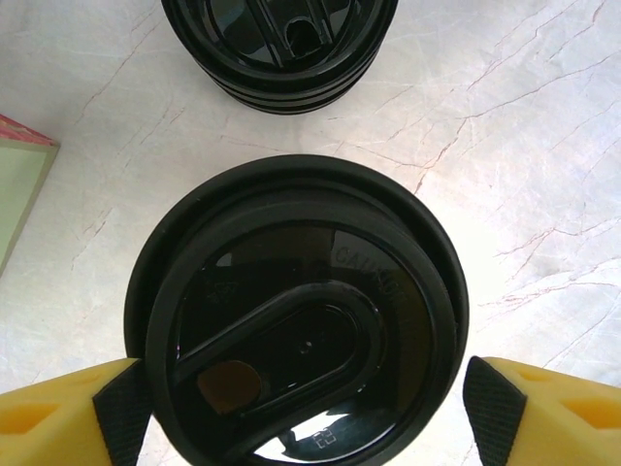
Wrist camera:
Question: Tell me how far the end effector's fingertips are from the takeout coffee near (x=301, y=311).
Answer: roughly 0.017 meters

